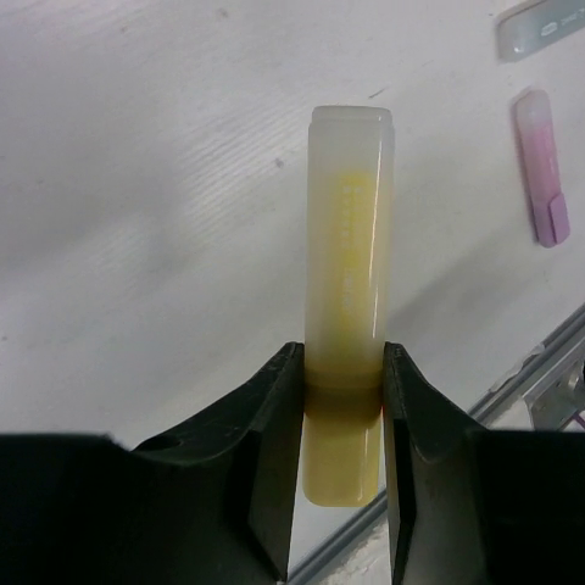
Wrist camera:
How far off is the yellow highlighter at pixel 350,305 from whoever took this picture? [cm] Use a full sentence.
From where the picture was taken, the yellow highlighter at pixel 350,305 is about 12.8 cm away.
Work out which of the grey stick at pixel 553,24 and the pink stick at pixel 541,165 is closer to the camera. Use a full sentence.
Between the grey stick at pixel 553,24 and the pink stick at pixel 541,165, the lens is nearest to the grey stick.
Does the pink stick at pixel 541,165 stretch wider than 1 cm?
Yes
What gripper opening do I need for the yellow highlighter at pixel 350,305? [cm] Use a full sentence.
Width-wise, the yellow highlighter at pixel 350,305 comes in at 2.2 cm.
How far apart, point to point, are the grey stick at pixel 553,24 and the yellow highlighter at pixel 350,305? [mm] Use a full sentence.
In the real scene, the grey stick at pixel 553,24 and the yellow highlighter at pixel 350,305 are separated by 241 mm, point to point.
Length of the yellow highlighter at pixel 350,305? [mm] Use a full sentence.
A ruler laid along the yellow highlighter at pixel 350,305 would read about 112 mm.
